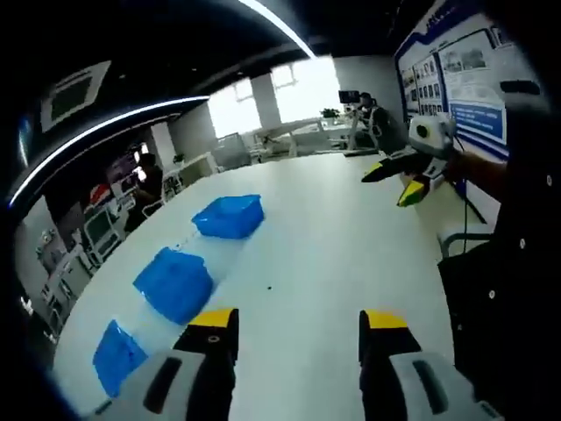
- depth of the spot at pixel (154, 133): 4.066 meters.
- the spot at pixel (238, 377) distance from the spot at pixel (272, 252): 0.228 meters.
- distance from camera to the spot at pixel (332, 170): 0.646 meters.
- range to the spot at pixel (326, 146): 1.850 meters.
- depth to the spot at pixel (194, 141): 4.796 meters.
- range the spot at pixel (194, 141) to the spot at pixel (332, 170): 5.895 meters.
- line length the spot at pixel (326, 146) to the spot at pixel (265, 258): 1.828 meters.
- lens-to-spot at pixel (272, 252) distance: 0.343 meters.
